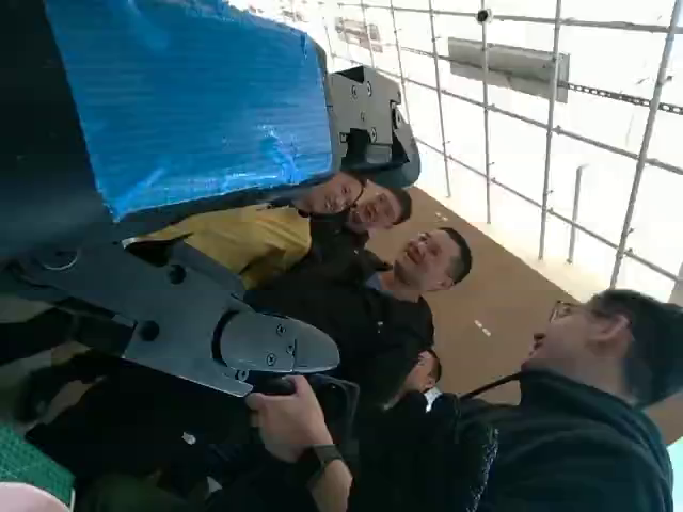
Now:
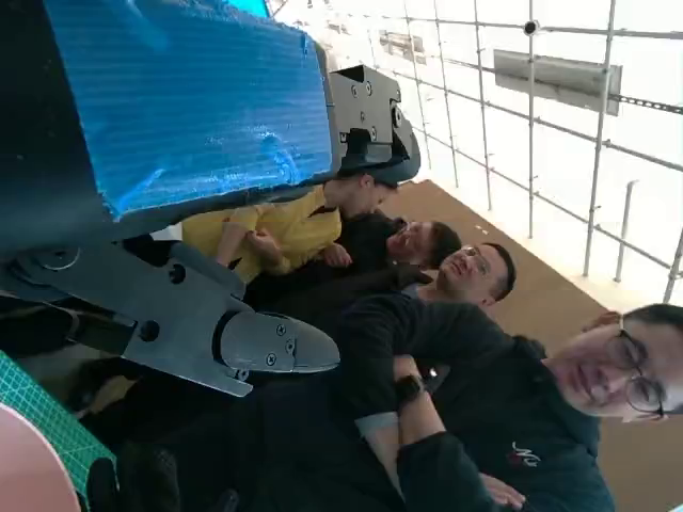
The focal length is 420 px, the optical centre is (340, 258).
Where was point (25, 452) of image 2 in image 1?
out of view
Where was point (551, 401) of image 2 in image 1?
moved
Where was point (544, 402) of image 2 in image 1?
moved
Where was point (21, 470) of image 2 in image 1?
out of view
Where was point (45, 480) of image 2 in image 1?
out of view
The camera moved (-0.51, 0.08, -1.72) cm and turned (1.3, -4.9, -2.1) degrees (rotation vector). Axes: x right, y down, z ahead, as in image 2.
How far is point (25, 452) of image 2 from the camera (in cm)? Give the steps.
Same point in image 1: out of view, so can't triangulate
Depth ≈ 29.6 cm
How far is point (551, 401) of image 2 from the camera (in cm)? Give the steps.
Same point in image 1: it moved, so can't triangulate
Depth ≈ 65.0 cm
